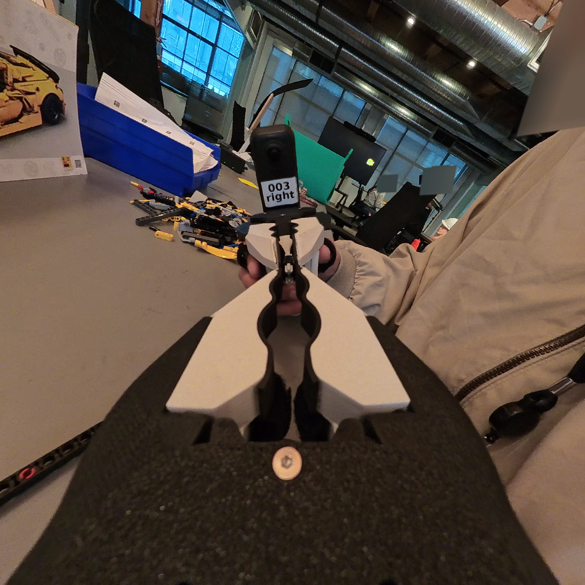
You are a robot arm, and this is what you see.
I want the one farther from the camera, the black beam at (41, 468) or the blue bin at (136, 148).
The blue bin
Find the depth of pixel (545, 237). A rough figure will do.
226 mm
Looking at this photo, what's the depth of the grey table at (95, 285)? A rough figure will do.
241 mm
